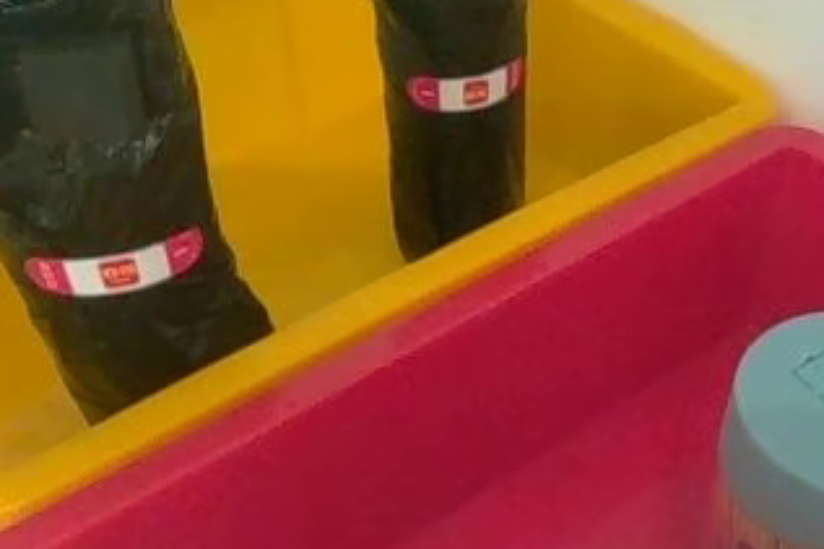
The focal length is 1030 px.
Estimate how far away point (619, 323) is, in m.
0.271
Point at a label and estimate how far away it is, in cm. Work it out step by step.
Pixel: (131, 271)
Opposite edges: (38, 283), (201, 252)
Size in the image = √((201 − 38)² + (283 − 252)²) = 166 px
Real size ≈ 3.4 cm
Depth = focal length × real size ÷ size in the image = 1030 × 3.4 ÷ 166 = 21.1 cm
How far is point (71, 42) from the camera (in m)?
0.174
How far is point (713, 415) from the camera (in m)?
0.294
